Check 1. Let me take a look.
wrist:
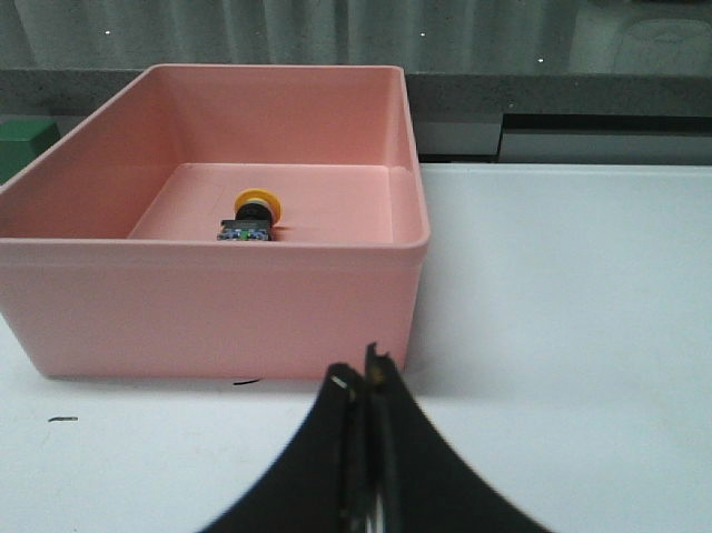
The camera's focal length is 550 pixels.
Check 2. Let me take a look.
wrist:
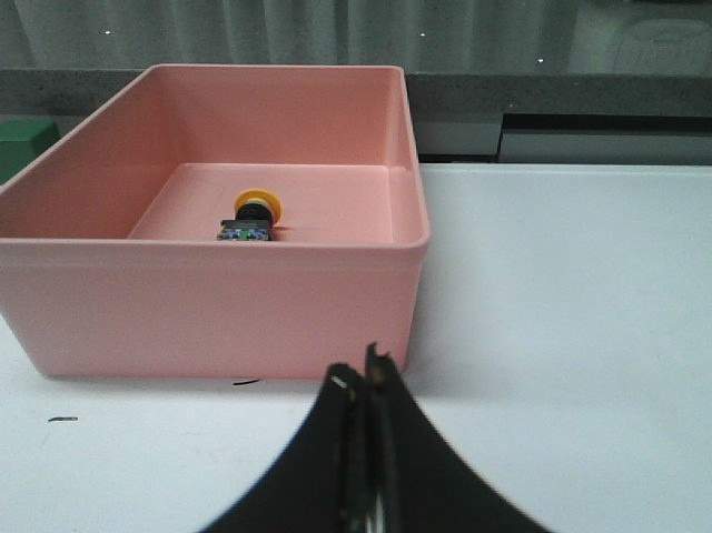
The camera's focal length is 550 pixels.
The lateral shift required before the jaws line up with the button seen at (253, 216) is 0.083 metres to the left.
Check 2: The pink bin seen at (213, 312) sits 0.191 metres from the gripper's fingertips.
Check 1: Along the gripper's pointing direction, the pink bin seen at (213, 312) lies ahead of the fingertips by 0.163 metres.
